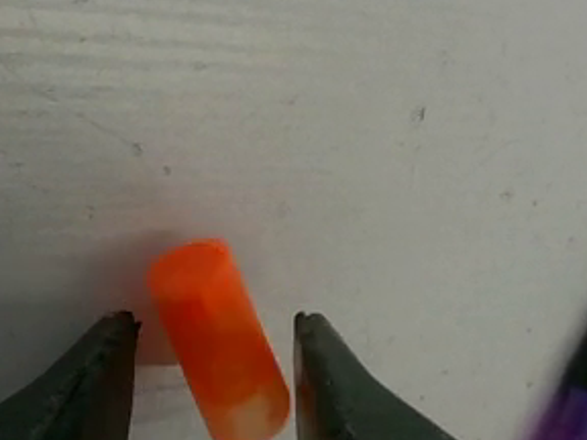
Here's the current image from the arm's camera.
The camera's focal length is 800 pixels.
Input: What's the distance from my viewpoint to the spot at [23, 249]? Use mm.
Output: 139
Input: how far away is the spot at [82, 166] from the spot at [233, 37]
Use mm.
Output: 38
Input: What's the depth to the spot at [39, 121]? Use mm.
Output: 137
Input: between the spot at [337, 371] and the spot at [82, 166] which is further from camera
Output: spot at [82, 166]
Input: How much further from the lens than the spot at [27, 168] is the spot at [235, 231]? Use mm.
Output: 23
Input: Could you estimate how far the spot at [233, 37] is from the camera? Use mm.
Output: 151
